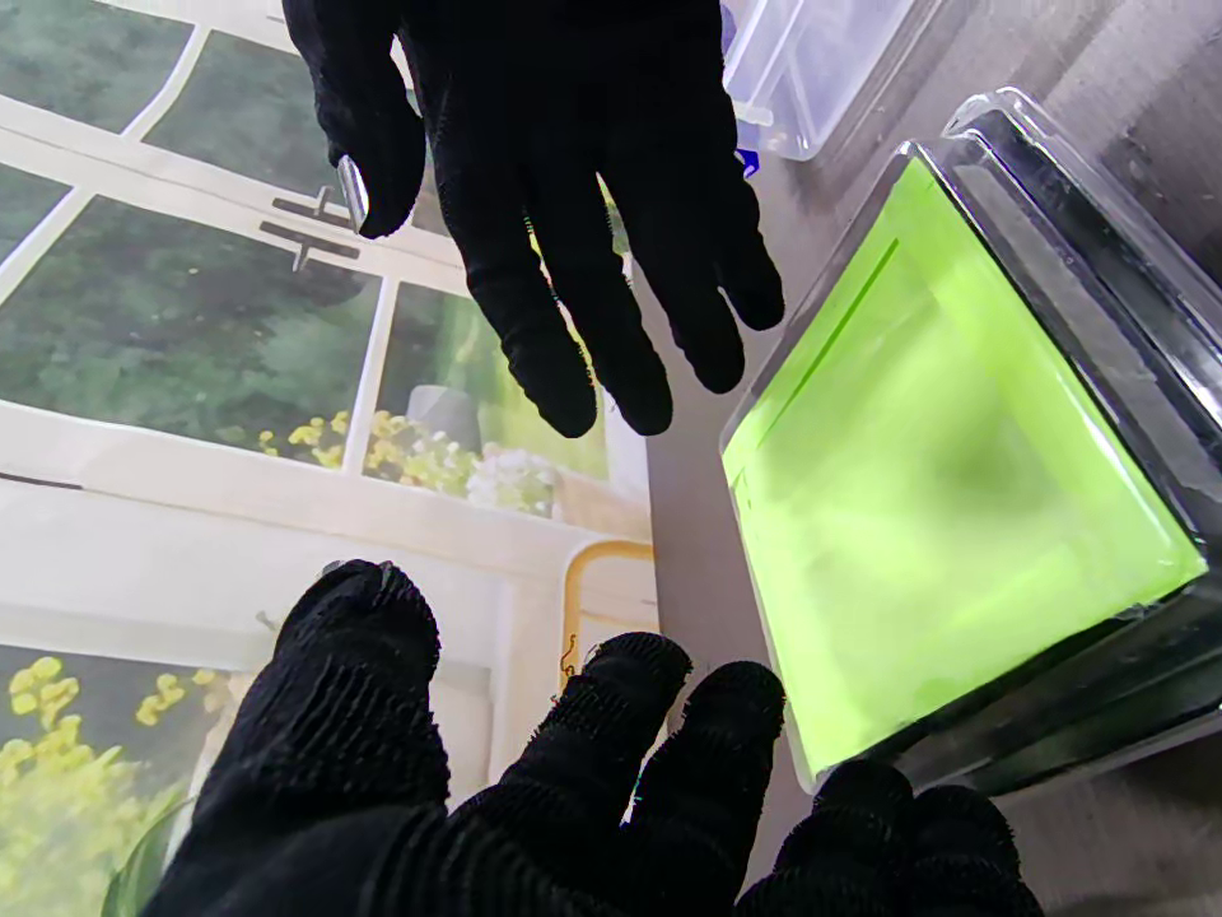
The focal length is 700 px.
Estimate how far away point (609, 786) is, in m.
0.10
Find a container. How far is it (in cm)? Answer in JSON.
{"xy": [1027, 628], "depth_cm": 12.8}
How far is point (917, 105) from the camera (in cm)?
25.8
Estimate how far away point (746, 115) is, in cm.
33.4
